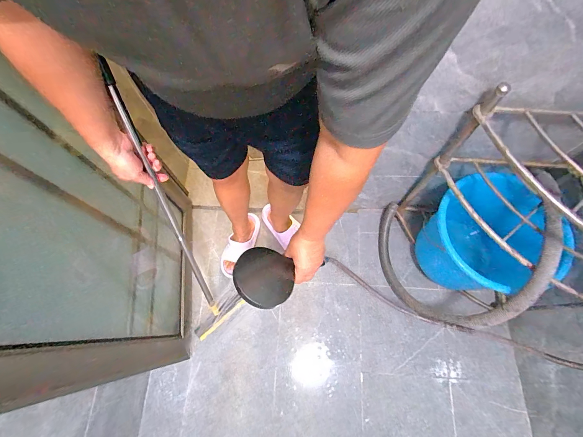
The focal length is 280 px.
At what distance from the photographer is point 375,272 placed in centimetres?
110.9

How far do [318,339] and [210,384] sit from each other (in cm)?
40.6

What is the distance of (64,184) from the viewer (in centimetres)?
52.8

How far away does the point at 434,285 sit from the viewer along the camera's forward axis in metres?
1.050

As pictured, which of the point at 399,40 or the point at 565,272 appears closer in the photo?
the point at 399,40

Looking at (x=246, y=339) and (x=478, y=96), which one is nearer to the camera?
(x=478, y=96)

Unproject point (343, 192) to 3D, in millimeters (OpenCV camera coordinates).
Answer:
(72, -36, 392)

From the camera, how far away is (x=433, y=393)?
0.982 m

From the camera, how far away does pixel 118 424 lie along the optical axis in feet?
2.742

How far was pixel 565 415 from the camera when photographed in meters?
0.804

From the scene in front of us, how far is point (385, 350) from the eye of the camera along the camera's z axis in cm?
102.5

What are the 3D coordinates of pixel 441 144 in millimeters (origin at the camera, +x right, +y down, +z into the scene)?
(404, -201, 766)

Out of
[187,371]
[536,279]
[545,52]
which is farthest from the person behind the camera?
[187,371]

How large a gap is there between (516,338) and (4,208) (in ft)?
4.584

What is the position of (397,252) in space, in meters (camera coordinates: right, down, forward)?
(0.417, 0.134, 1.122)

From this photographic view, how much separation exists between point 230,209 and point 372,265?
0.591 m

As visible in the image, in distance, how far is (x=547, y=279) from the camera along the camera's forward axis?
0.658m

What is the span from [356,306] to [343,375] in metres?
0.241

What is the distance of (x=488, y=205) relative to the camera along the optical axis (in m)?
0.800

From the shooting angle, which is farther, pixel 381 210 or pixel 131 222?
pixel 381 210

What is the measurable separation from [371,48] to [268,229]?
1016mm

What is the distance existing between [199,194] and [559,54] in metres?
1.171

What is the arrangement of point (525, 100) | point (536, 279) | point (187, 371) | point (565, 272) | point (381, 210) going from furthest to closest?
point (381, 210)
point (187, 371)
point (565, 272)
point (536, 279)
point (525, 100)
